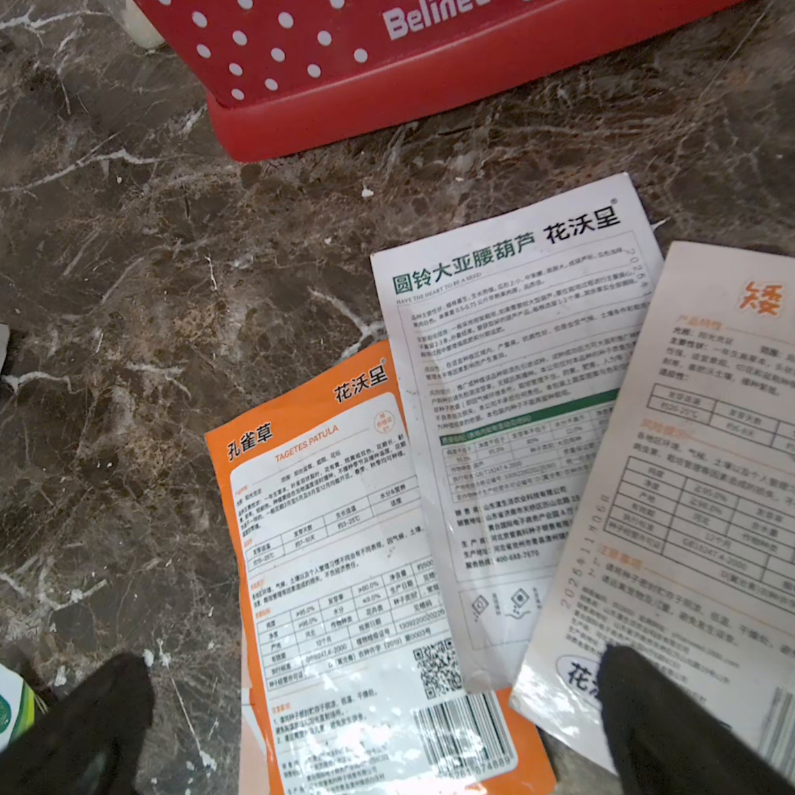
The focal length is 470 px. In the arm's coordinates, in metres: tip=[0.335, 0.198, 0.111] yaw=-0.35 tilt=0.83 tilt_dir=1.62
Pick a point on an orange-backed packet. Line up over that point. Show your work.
Orange-backed packet: pixel (386, 748)
Spot straight below the gripper: (466, 623)
Offset right in the image ≈ -0.032 m
Offset up in the image ≈ -0.041 m
Image right, in the arm's axes = (cos(yaw), sin(yaw)) = (cos(-0.35), sin(-0.35)) = (0.939, -0.343)
Image up, in the arm's axes = (-sin(yaw), cos(yaw)) = (0.343, 0.939)
Move = offset right * image right + offset up * image up = -0.032 * (0.939, -0.343) + (-0.041) * (0.343, 0.939) = (-0.044, -0.028) m
New position = tip + move = (0.335, 0.198) + (-0.044, -0.028) = (0.291, 0.170) m
Length of the move = sqrt((-0.044)^2 + (-0.028)^2) = 0.052 m
Already lined up (within 0.02 m)? 0.052 >= 0.02, so no
